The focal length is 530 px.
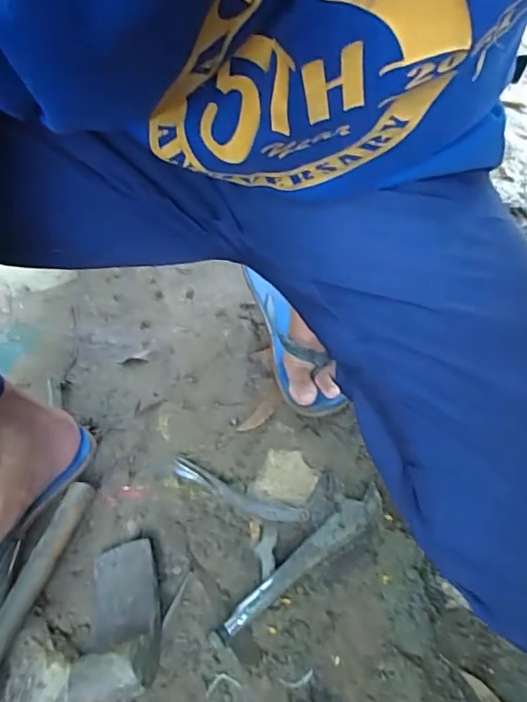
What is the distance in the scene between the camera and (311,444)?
621 mm

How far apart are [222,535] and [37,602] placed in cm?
17.9

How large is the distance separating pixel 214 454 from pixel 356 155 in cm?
38.6

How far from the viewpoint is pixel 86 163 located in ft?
1.042

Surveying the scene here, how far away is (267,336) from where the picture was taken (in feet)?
2.347

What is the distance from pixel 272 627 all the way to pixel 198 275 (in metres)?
0.488

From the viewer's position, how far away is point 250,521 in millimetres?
561

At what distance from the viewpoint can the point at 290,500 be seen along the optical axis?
572 millimetres

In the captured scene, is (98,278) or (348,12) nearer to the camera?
(348,12)

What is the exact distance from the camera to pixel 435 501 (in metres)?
0.330

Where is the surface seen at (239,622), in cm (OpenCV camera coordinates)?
(-2.1, 24.1, 47.3)

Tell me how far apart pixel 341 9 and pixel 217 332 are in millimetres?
542

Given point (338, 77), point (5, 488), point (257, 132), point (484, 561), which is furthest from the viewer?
point (5, 488)

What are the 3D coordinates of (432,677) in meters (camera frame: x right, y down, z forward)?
(0.151, 0.291, 0.476)

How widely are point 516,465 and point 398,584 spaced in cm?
25.3

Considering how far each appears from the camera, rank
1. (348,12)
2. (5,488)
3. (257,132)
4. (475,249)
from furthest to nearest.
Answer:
(5,488) > (475,249) > (257,132) > (348,12)

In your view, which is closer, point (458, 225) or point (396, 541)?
point (458, 225)

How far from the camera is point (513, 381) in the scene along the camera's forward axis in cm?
32.8

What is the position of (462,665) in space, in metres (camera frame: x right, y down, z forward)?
(0.181, 0.285, 0.485)

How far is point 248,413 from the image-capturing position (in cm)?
65.5

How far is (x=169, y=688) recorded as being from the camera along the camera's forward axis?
45.7cm

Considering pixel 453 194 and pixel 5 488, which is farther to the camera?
pixel 5 488

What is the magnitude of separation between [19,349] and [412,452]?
556 mm
